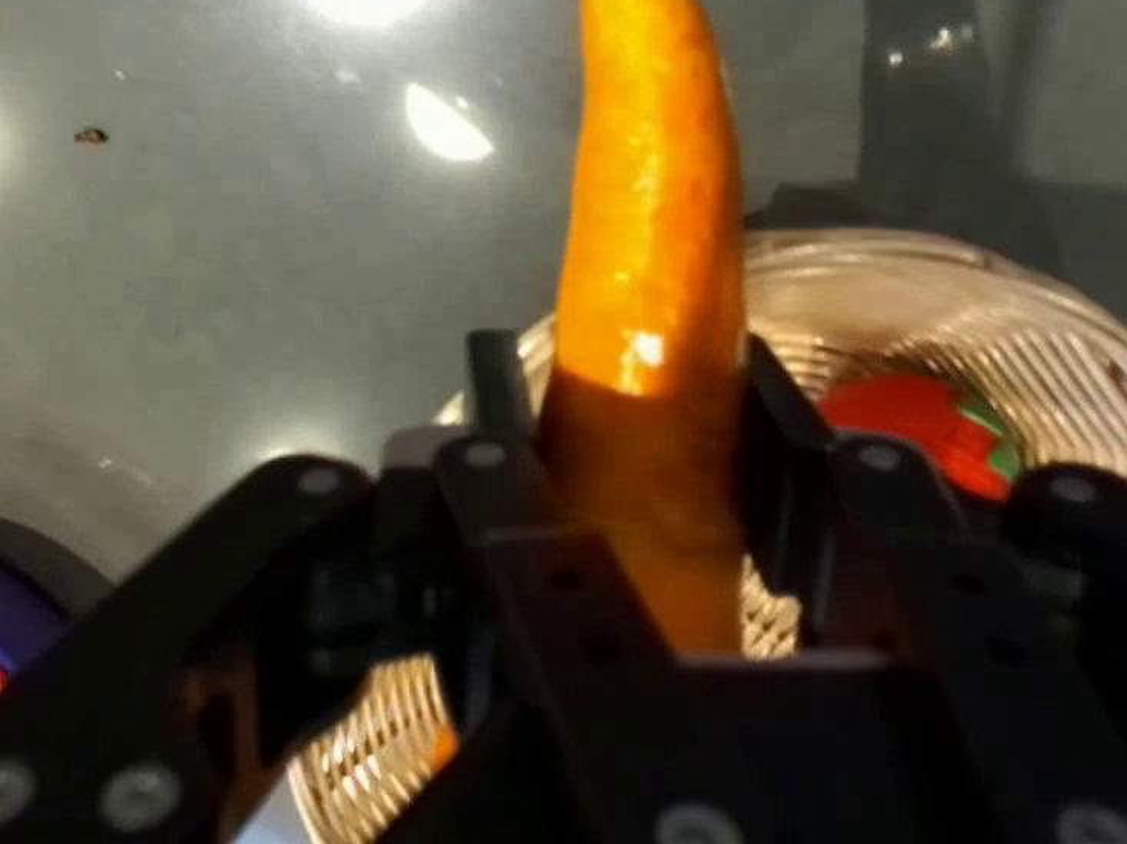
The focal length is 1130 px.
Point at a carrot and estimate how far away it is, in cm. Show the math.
Position in the image: (640, 411)
Edges: (563, 267), (741, 269)
Apparent size = √((741 - 563)² + (269 - 267)²) = 178 px
Physical size ≈ 2.5 cm
Distance from the camera = focal length × physical size / apparent size = 1130 × 2.5 / 178 = 15.9 cm
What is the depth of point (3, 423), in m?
0.35
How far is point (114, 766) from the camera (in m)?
0.08
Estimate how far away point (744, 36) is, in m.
0.25
